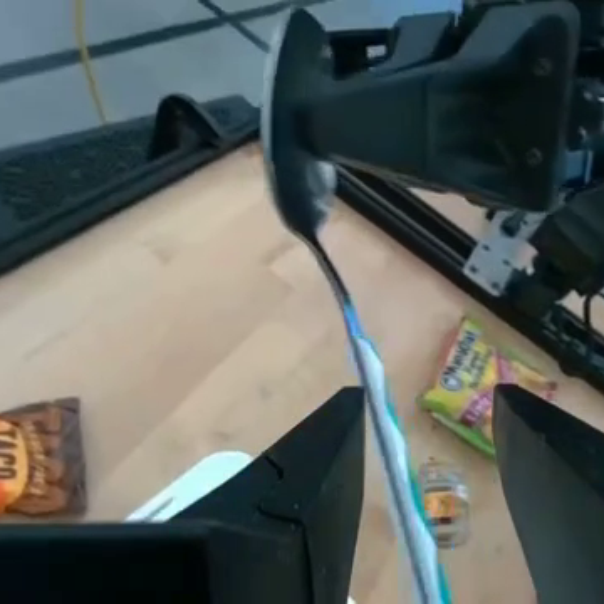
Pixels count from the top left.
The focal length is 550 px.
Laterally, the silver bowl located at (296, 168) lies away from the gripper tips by 30 mm to the left.
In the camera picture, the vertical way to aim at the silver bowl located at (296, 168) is up.
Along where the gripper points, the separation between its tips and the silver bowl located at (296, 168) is 41 mm.
